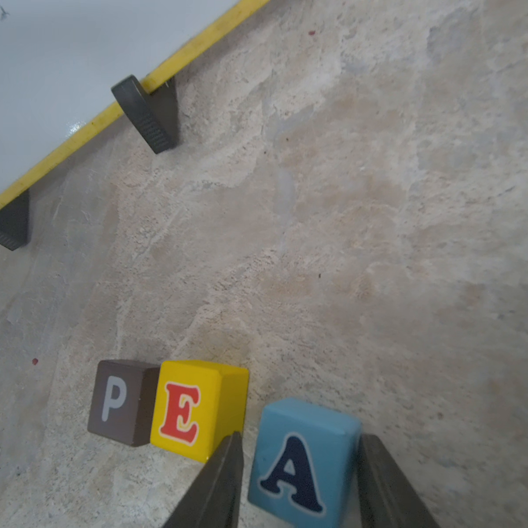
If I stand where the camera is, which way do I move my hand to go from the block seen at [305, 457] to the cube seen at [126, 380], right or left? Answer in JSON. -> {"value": "left"}
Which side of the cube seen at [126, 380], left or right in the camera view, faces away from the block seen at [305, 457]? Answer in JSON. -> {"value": "left"}
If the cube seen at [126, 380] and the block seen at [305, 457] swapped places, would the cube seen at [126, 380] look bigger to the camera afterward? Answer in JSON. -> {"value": "yes"}
